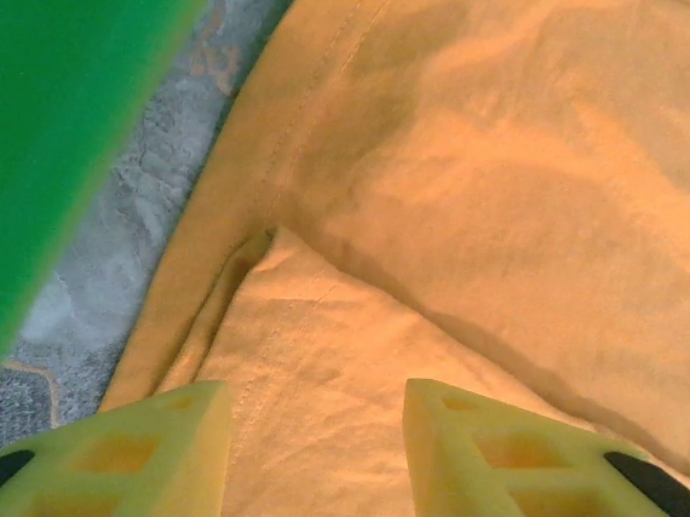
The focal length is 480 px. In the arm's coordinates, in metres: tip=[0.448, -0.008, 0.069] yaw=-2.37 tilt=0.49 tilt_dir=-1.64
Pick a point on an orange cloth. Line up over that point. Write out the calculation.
Orange cloth: at (461, 116)
Going straight down, the gripper lands at: (254, 327)
Offset right in the image ~ 0.068 m
Offset up in the image ~ 0.062 m
Image right, in the arm's axes = (cos(yaw), sin(yaw)) = (cos(-2.37), sin(-2.37)) = (-0.717, -0.697)
Image up, in the arm's axes = (-sin(yaw), cos(yaw)) = (0.697, -0.717)
Move = offset right * image right + offset up * image up = 0.068 * (-0.717, -0.697) + 0.062 * (0.697, -0.717) = (-0.006, -0.092) m
Goal = tip + move = (0.448, -0.008) + (-0.006, -0.092) = (0.442, -0.100) m
Length of the move = sqrt((-0.006)**2 + (-0.092)**2) = 0.092 m
Lined up before the move (within 0.02 m)? 0.092 >= 0.02, so no
